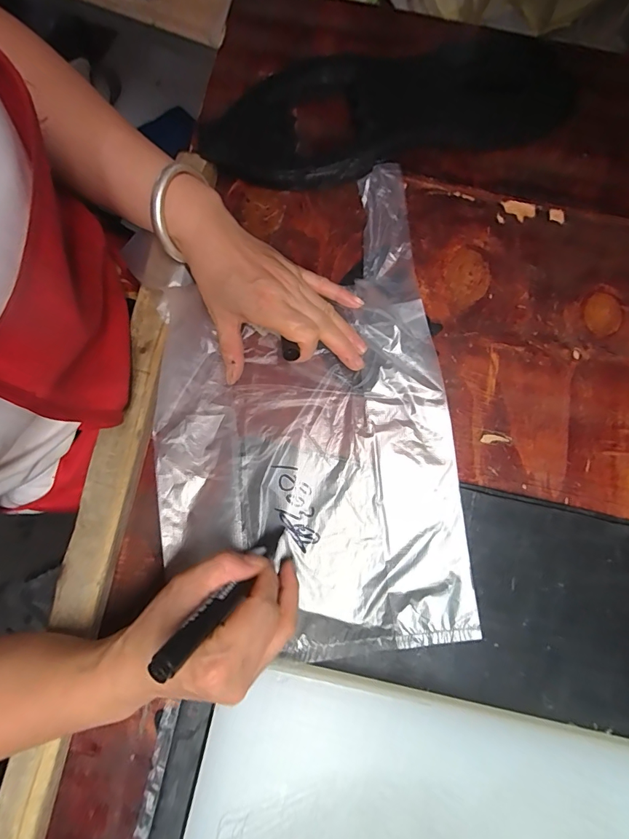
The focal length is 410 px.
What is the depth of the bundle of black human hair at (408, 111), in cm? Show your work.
Endpoints: (197, 152), (569, 73)
Physical size ≈ 34.5 cm
Size in the image = sqrt((569 - 197)^2 + (152 - 73)^2) = 380 px
Distance = focal length * physical size / size in the image = 410 * 34.5 / 380 = 37.2 cm
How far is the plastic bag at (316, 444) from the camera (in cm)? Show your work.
Endpoints: (378, 166), (448, 644)
Physical size ≈ 39.0 cm
Size in the image = sqrt((448 - 378)^2 + (644 - 166)^2) = 483 px
Distance = focal length * physical size / size in the image = 410 * 39.0 / 483 = 33.1 cm
